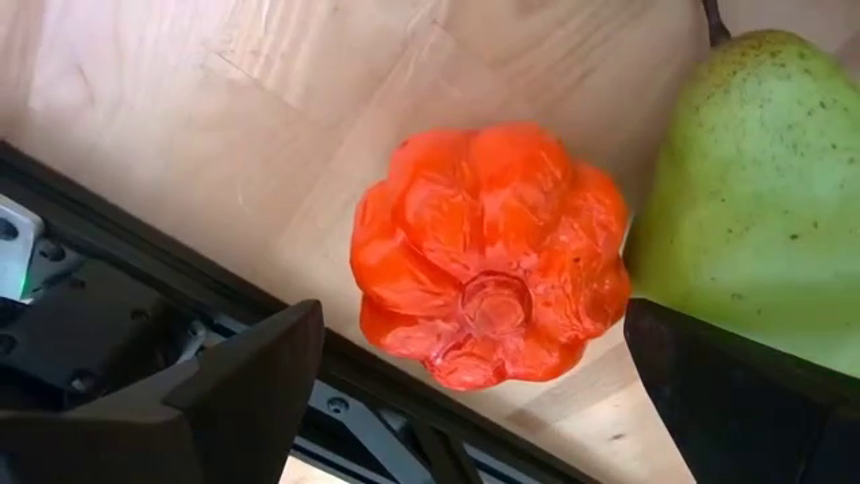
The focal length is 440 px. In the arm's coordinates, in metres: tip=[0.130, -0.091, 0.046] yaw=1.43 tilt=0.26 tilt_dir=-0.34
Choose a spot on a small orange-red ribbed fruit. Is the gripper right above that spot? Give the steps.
Small orange-red ribbed fruit: at (491, 256)
Going straight down, the gripper lands at: (473, 321)
Gap right in the image ≈ 0.003 m
Gap up in the image ≈ 0.023 m
Image right, in the arm's axes = (cos(yaw), sin(yaw)) = (cos(1.43), sin(1.43)) = (0.140, 0.990)
Image up, in the arm's axes = (-sin(yaw), cos(yaw)) = (-0.990, 0.140)
Move = gap right × image right + gap up × image up = 0.003 × (0.140, 0.990) + 0.023 × (-0.990, 0.140) = (-0.022, 0.006) m
Goal = tip + move = (0.130, -0.091) + (-0.022, 0.006) = (0.108, -0.085) m
Length of the move = √((-0.022)² + 0.006²) = 0.023 m
Lined up (within 0.02 m)? 0.023 ≥ 0.02, so no
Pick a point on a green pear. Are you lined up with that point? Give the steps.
Green pear: at (766, 202)
Going straight down, the gripper lands at: (473, 321)
Gap right in the image ≈ 0.062 m
Gap up in the image ≈ 0.033 m
Image right, in the arm's axes = (cos(yaw), sin(yaw)) = (cos(1.43), sin(1.43)) = (0.140, 0.990)
Image up, in the arm's axes = (-sin(yaw), cos(yaw)) = (-0.990, 0.140)
Move = gap right × image right + gap up × image up = 0.062 × (0.140, 0.990) + 0.033 × (-0.990, 0.140) = (-0.024, 0.066) m
Goal = tip + move = (0.130, -0.091) + (-0.024, 0.066) = (0.106, -0.025) m
Length of the move = √((-0.024)² + 0.066²) = 0.070 m
Lined up (within 0.02 m)? 0.070 ≥ 0.02, so no
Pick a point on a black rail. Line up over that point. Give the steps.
Black rail: at (121, 229)
Going straight down, the gripper lands at: (473, 321)
Gap right in the image ≈ -0.129 m
Gap up in the image ≈ -0.008 m (as if seen from straight overhead; perspective puts the point's pixel above the landing spot)
Image right, in the arm's axes = (cos(yaw), sin(yaw)) = (cos(1.43), sin(1.43)) = (0.140, 0.990)
Image up, in the arm's axes = (-sin(yaw), cos(yaw)) = (-0.990, 0.140)
Move = gap right × image right + gap up × image up = -0.129 × (0.140, 0.990) + (-0.008) × (-0.990, 0.140) = (-0.010, -0.129) m
Goal = tip + move = (0.130, -0.091) + (-0.010, -0.129) = (0.120, -0.220) m
Length of the move = √((-0.010)² + (-0.129)²) = 0.129 m
Lined up before moving (within 0.02 m)? 0.129 ≥ 0.02, so no
